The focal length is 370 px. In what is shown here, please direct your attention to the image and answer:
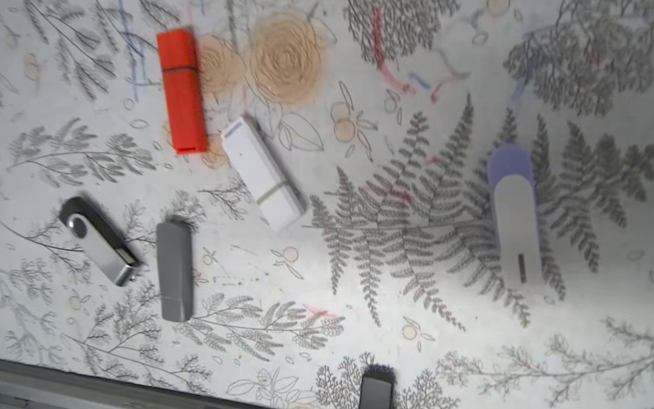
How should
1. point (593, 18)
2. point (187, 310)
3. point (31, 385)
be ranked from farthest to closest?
point (31, 385)
point (187, 310)
point (593, 18)

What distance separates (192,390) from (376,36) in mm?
218

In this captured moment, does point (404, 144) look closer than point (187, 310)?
Yes

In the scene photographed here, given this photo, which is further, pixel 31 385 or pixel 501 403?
pixel 31 385

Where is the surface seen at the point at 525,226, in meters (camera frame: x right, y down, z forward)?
(0.086, 0.009, 0.149)

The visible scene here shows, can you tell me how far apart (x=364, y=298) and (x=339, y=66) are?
107 mm

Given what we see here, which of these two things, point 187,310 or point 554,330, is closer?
point 554,330

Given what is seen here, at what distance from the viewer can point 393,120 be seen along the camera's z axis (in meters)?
0.17

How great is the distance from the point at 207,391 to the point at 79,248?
0.12 metres

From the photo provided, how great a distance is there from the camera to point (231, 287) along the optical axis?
21.4cm

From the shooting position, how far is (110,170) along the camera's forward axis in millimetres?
234

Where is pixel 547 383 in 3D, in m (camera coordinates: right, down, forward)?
(0.107, 0.080, 0.159)

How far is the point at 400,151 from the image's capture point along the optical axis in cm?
17.5

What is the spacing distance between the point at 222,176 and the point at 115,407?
173 mm

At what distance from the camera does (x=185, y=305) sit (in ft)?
0.72

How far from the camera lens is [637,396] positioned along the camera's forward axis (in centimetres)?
14.5

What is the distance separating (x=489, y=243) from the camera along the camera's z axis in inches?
6.45

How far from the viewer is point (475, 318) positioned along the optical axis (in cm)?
16.8

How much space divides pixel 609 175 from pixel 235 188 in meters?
0.18

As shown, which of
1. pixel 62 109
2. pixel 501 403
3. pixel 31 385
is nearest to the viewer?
pixel 501 403

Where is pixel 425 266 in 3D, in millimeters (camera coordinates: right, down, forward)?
(49, 29, 175)

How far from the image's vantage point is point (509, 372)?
6.47 inches

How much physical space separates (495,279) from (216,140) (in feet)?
0.52
